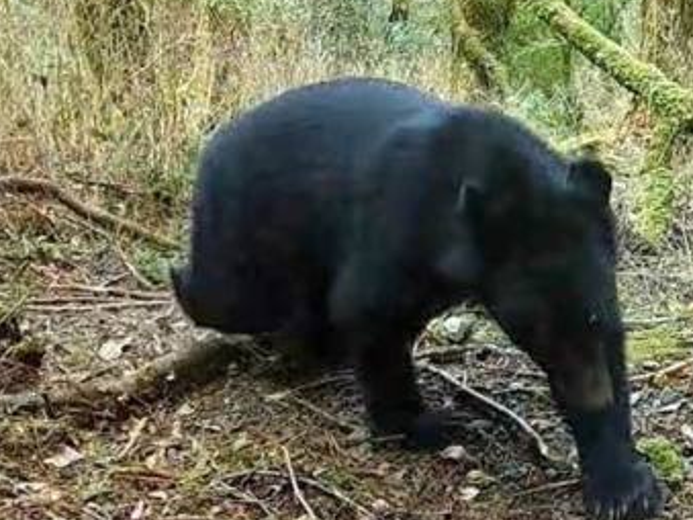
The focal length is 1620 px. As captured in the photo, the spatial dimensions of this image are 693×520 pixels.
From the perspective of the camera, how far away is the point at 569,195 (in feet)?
15.3

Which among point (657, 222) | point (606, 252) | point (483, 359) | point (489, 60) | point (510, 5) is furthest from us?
point (510, 5)

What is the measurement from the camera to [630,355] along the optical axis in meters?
5.77

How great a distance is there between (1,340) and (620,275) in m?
2.68

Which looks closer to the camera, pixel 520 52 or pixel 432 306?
pixel 432 306

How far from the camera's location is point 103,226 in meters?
6.83

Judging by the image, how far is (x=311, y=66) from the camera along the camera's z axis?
914cm

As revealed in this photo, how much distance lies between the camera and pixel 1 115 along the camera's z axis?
25.5 ft

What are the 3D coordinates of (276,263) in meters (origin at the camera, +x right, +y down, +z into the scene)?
(-0.23, 0.01, 5.44)

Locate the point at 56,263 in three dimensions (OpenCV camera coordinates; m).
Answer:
(-1.15, 0.01, 6.51)

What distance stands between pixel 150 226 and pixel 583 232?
288 centimetres

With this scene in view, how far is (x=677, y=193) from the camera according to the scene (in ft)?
25.6

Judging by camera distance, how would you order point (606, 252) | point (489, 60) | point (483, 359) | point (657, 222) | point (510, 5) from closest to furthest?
point (606, 252), point (483, 359), point (657, 222), point (489, 60), point (510, 5)

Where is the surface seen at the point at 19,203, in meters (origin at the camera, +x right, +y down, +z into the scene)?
(-1.34, -0.23, 6.76)

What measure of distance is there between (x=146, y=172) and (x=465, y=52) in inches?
204

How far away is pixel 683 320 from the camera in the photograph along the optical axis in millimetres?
6077

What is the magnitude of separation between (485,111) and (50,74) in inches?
139

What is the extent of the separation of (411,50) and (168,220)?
6.58 meters

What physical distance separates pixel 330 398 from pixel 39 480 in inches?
44.5

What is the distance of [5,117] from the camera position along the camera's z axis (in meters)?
7.77

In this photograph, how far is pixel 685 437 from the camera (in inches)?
202

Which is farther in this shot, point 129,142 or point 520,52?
point 520,52

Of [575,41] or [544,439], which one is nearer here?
[544,439]
